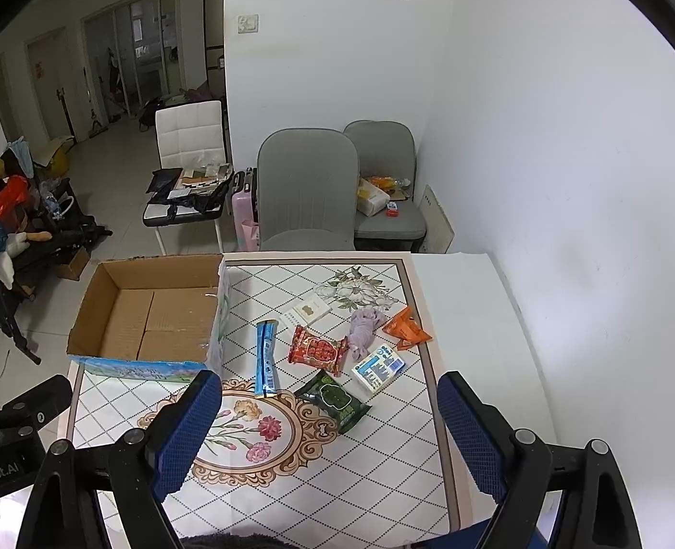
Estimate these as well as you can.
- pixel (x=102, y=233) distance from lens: 168.4 cm
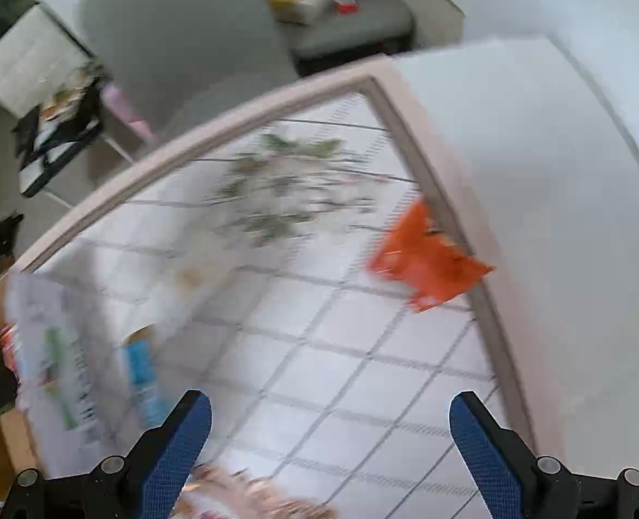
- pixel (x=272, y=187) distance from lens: 34.0 cm
